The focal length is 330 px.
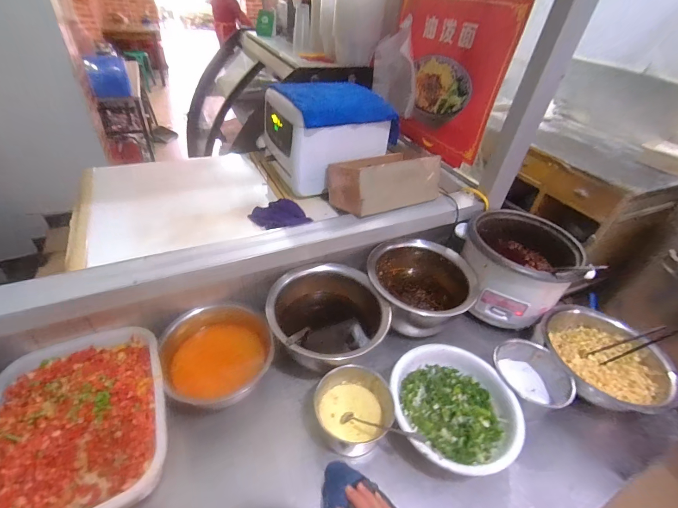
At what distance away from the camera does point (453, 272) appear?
0.888m

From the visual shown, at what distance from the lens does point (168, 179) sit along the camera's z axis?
0.952 m

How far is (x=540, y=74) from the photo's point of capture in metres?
0.730

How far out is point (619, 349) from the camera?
0.870 metres

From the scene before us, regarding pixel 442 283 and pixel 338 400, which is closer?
pixel 338 400

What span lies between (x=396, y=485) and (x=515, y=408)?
0.272 m

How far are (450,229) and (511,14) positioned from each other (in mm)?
515

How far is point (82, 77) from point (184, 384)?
2394 millimetres

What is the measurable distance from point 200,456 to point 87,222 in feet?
1.946

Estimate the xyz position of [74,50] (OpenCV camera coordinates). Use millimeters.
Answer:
(-1644, -1265, 1992)

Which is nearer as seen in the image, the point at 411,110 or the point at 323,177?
the point at 323,177

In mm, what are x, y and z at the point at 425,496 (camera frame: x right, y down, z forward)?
(154, 438, 609)

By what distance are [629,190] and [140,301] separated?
6.002 ft

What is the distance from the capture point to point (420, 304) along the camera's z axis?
0.886 meters

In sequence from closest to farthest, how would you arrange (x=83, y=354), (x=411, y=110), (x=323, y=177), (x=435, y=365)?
(x=83, y=354)
(x=435, y=365)
(x=323, y=177)
(x=411, y=110)

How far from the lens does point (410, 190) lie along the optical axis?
869 mm

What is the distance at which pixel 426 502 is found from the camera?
60.5 cm

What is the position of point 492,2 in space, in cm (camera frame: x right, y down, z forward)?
(36.6, -60.6, 81.0)

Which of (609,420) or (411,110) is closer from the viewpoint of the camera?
(609,420)

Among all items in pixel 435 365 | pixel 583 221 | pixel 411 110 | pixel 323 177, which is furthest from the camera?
pixel 583 221

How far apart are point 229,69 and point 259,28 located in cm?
30.2

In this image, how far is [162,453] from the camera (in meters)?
0.521

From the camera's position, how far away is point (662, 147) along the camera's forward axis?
6.261 ft
